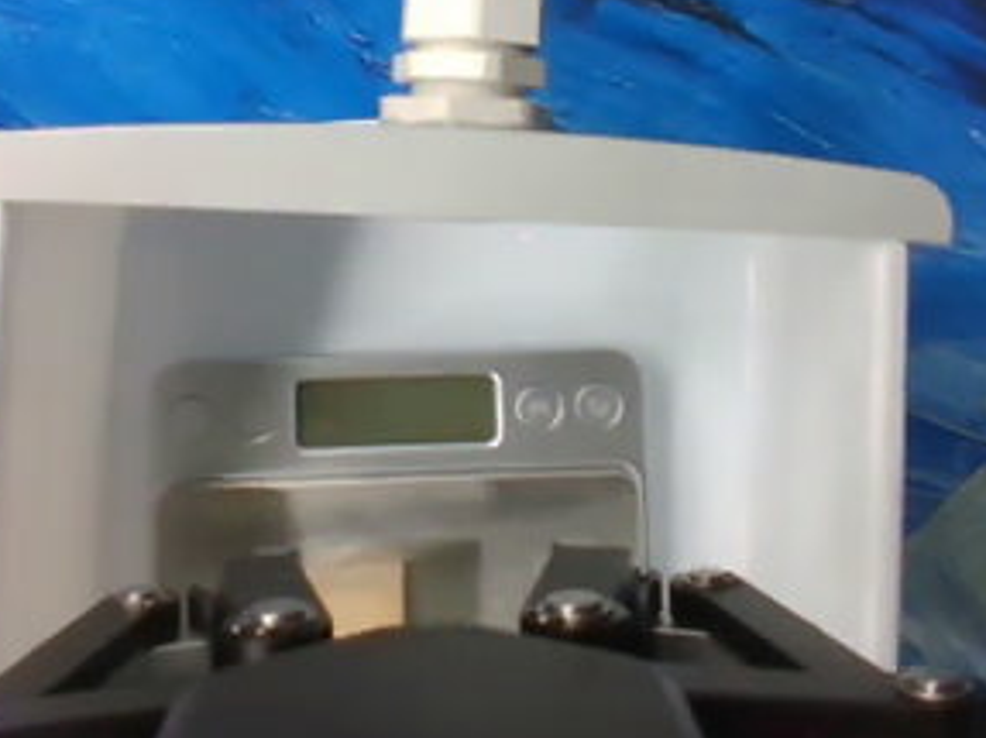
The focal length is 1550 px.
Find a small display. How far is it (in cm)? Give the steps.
Position in the image: (413, 410)
Edges: (297, 411), (496, 411)
Size in pixels = 496 - 297 = 199 px
Physical size ≈ 4.2 cm
Distance = focal length · physical size / size in pixels = 1550 · 4.2 / 199 = 32.7 cm
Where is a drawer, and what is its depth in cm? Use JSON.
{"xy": [32, 396], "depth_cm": 27.5}
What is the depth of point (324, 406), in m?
0.324
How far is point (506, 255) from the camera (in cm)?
33.2
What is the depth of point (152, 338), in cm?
33.0
